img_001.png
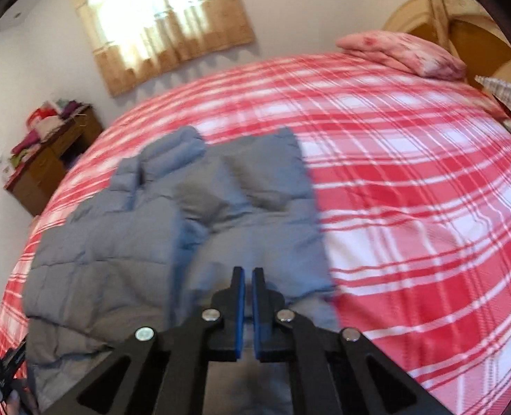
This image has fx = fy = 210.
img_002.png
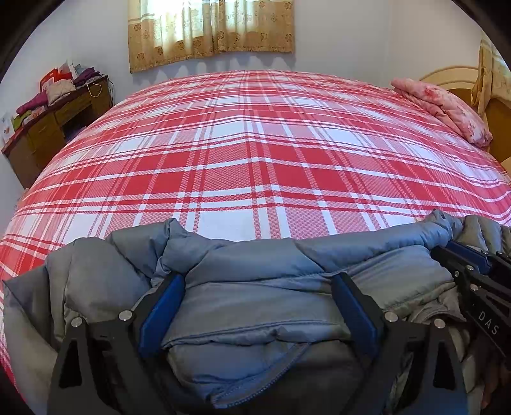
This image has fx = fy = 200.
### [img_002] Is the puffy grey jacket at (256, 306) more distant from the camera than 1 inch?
Yes.

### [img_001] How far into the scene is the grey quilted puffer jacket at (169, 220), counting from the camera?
7 inches.

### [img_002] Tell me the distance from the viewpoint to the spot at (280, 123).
10 inches.

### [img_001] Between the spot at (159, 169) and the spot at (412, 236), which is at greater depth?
The spot at (159, 169).

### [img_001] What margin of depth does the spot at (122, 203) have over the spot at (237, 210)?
3 inches.

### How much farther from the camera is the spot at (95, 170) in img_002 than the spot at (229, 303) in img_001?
4 inches.

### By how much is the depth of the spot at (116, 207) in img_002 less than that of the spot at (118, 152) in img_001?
13 inches.

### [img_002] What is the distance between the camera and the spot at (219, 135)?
9 inches.

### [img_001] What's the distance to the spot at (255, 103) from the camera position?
18 inches.

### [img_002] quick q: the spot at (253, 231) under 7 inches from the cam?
Yes.

